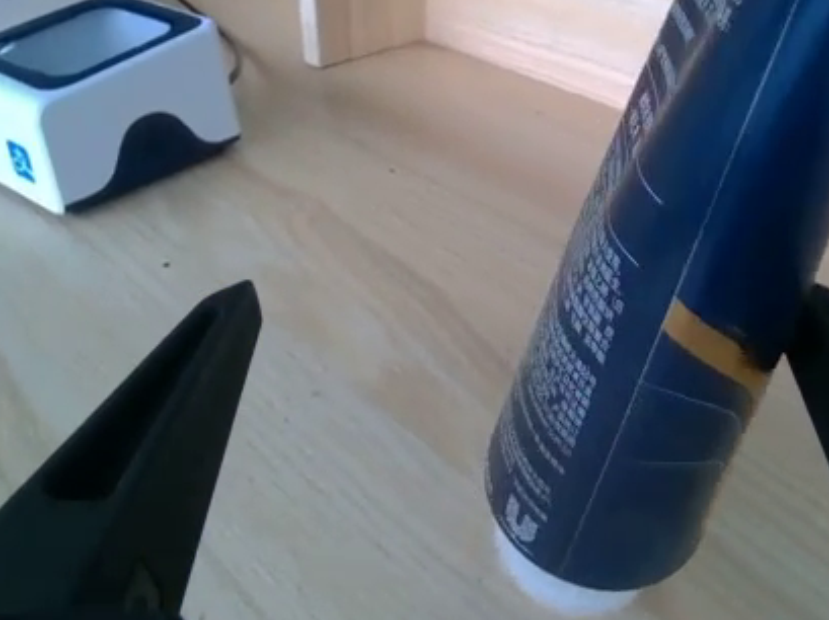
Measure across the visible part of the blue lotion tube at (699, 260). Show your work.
Actual span: about 3.9 cm
Opposite edges: (583, 212), (800, 303)
Span in the image = sqrt((800 - 583)^2 + (303 - 212)^2) = 235 px
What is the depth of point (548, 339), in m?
0.136
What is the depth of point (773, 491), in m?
0.213
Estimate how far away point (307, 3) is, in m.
0.456
